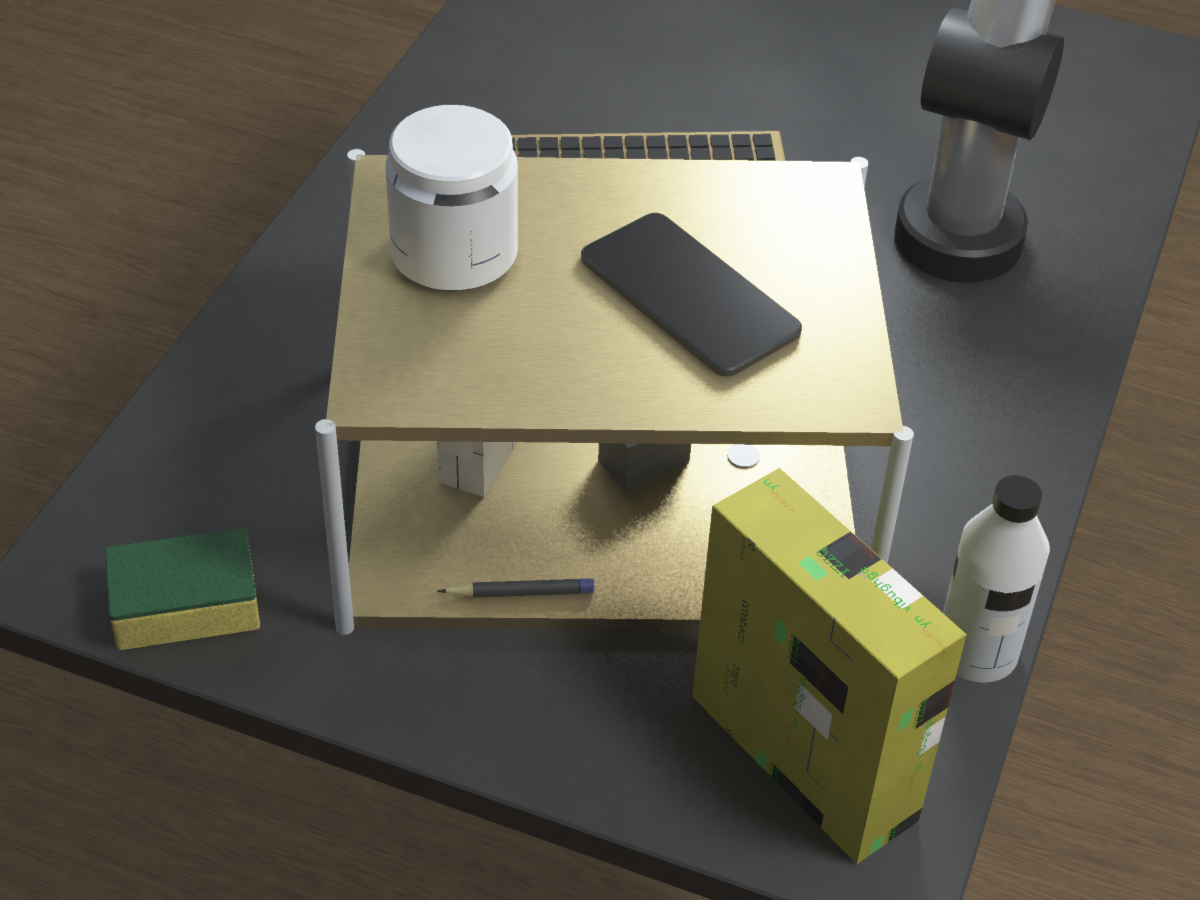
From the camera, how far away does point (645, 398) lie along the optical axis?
130.3 centimetres

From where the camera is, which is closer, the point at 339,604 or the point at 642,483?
the point at 339,604

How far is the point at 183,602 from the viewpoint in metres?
1.384

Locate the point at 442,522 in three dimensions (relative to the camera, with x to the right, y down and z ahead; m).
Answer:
(-0.115, 0.053, 1.477)

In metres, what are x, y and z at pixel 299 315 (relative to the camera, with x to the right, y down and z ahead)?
(-0.244, -0.109, 1.645)

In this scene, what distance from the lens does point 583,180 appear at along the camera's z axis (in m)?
1.455

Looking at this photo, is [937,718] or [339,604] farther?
[339,604]

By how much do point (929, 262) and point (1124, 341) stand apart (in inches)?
6.76

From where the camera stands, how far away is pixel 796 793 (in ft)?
4.348

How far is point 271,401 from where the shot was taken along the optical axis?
1.575 m

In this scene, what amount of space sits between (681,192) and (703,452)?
0.675 feet

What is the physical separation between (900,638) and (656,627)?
0.928ft

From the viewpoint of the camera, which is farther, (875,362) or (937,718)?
(875,362)

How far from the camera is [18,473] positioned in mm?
2547

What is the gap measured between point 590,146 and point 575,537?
455mm

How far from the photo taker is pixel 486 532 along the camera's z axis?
147.2cm

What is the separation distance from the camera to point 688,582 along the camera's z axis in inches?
56.87
